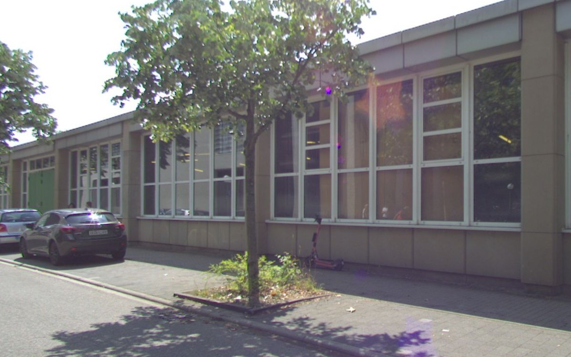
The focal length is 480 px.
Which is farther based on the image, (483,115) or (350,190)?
(350,190)

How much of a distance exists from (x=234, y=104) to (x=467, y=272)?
5.11 metres

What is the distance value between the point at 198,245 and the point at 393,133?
789cm

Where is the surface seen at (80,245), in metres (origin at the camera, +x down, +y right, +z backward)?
(1.71, -5.19, -12.95)

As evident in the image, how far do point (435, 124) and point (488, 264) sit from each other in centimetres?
297

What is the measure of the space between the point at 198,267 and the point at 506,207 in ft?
25.1

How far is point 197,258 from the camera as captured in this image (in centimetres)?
1476

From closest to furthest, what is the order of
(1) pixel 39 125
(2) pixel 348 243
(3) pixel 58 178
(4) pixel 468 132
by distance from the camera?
(4) pixel 468 132
(2) pixel 348 243
(1) pixel 39 125
(3) pixel 58 178

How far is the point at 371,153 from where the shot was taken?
1048cm

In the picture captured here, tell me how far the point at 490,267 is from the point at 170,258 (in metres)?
10.1

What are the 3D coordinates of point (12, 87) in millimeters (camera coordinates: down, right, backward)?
(-3727, -11500, -22114)

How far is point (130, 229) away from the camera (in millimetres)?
18562

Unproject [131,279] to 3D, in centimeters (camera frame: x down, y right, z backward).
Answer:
(215, -328, -1074)

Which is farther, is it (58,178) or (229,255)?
(58,178)

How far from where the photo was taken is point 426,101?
31.9ft

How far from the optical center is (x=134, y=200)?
18.7 m

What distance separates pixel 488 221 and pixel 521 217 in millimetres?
843

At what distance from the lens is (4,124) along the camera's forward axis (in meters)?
20.3

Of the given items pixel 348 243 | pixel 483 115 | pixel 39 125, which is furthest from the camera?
pixel 39 125

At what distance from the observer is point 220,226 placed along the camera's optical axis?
14590mm

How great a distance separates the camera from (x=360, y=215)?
1084 cm

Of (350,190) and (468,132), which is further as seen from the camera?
(350,190)

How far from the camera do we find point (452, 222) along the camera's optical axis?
359 inches
